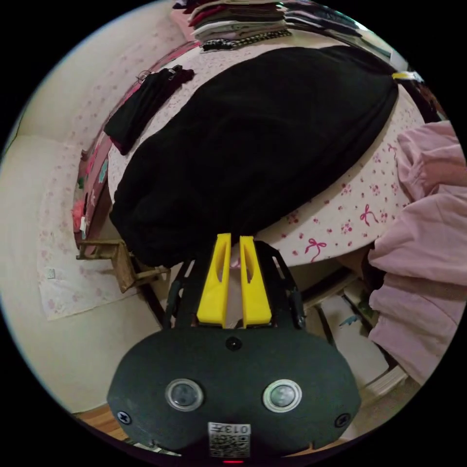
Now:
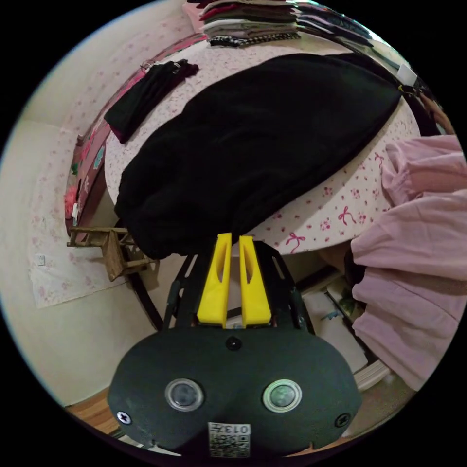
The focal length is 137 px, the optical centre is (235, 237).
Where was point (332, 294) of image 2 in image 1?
[349, 296]
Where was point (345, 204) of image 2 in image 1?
[366, 202]
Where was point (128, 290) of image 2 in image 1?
[139, 301]
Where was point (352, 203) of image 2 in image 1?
[373, 201]
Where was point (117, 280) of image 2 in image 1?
[128, 292]
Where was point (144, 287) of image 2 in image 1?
[156, 298]
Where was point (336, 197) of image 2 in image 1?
[356, 195]
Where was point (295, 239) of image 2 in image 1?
[314, 246]
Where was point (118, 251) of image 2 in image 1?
[129, 263]
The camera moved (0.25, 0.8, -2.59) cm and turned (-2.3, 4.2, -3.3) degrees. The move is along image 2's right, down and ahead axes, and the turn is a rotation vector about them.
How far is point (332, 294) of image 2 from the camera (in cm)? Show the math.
In image 1: (349, 296)
Lens distortion: too large to triangulate
Depth ≈ 54.9 cm
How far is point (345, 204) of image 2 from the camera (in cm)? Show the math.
In image 1: (366, 202)
Lens distortion: too large to triangulate
Depth ≈ 18.4 cm
